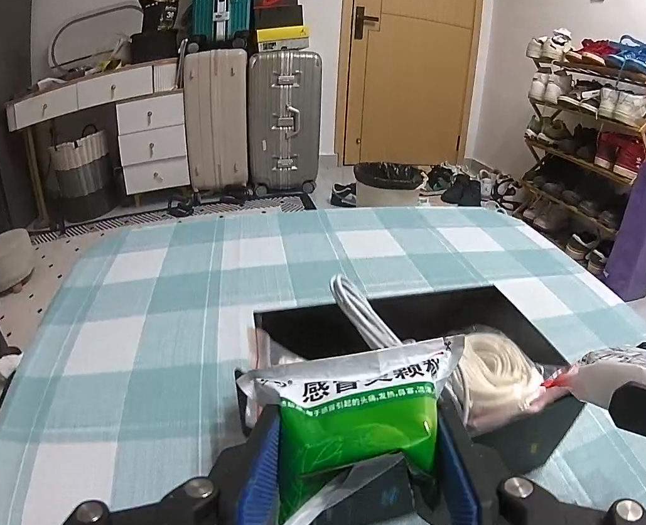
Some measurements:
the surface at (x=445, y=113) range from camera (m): 2.39
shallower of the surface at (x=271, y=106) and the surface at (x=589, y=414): surface at (x=589, y=414)
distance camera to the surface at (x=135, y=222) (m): 1.68
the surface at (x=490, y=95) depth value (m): 2.23
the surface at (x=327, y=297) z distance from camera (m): 0.38
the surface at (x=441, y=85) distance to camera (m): 2.29
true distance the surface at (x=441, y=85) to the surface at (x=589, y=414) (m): 2.49
